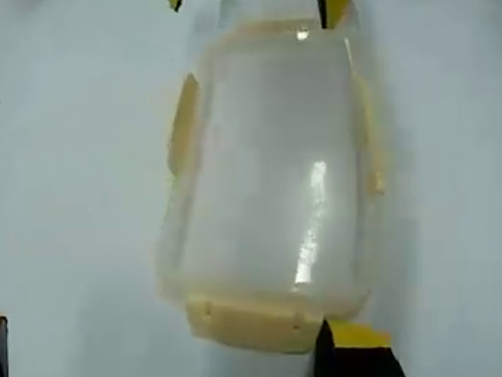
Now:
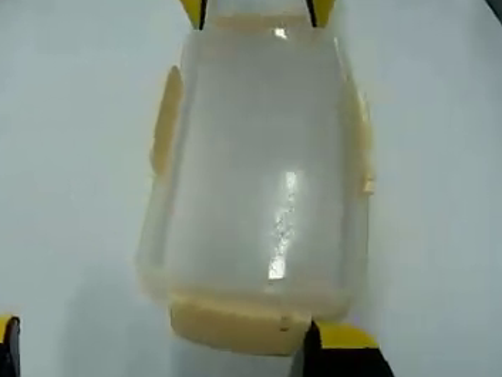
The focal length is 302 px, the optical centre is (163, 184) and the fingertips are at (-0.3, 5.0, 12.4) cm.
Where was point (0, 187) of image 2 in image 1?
[25, 193]
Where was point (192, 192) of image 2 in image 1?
[210, 196]
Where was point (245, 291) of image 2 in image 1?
[260, 292]
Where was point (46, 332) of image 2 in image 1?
[61, 336]
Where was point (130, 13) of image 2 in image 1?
[146, 23]
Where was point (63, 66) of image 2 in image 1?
[84, 76]
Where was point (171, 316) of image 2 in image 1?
[188, 318]
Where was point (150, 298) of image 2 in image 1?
[168, 300]
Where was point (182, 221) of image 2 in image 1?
[201, 224]
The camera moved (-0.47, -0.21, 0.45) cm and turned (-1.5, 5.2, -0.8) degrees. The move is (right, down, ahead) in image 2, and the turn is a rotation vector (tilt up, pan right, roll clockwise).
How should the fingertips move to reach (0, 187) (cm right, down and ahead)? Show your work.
Same point in image 1: (25, 193)
Lens distortion: too large to triangulate
Estimated depth ≈ 21.3 cm
Right of the camera ≈ -12.8 cm
Down from the camera ≈ 0.2 cm
From the fingertips = (right, down, depth) - fingertips = (-12.8, 0.2, 21.3) - (-0.3, 5.0, 12.4) = (-12.5, -4.8, 8.9) cm
Is that point where the fingertips would close? no
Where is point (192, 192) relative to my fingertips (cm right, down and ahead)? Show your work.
Same point in image 1: (210, 196)
Lens distortion: small
Corrected for the turn = (210, 196) rotated by (1.5, -5.2, 0.8) degrees = (182, 188)
Parallax in x = 182 - 192 = -10 px
Pixels from centre = 182 - 163 = 19 px
Depth = (focal length × move right - pixels from centre × move ahead) / parallax = (302 × (-0.47) - 19 × 0.45) / (-10) = (-141.94 - 8.55) / (-10) = -150.49 / (-10) = 15.0 cm
Right of the camera = (x - centre x) × depth / focal length = (192 - 163) × 15.0 / 302 = 1.4 cm
Down from the camera = (y - centre y) × depth / focal length = (192 - 184) × 15.0 / 302 = 0.4 cm
From the fingertips = (right, down, depth) - fingertips = (1.4, 0.4, 15.0) - (-0.3, 5.0, 12.4) = (1.7, -4.6, 2.6) cm
Is that point where the fingertips would close? no
